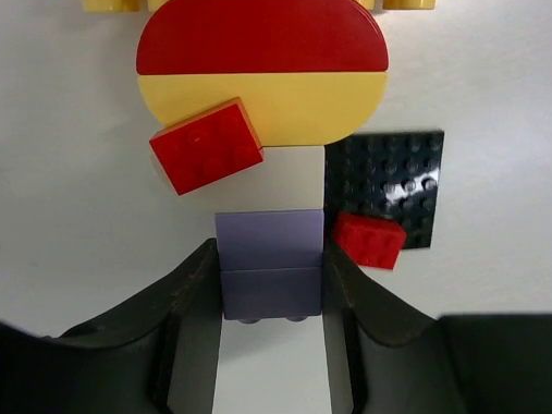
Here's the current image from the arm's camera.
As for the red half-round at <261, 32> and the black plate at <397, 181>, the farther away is the black plate.
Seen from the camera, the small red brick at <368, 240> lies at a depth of 6.0in.
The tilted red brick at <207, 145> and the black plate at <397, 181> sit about 3.2in from each other.
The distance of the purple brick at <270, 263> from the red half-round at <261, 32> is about 2.6in.
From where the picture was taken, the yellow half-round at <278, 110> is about 4.3in away.
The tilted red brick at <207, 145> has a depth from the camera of 4.1in.
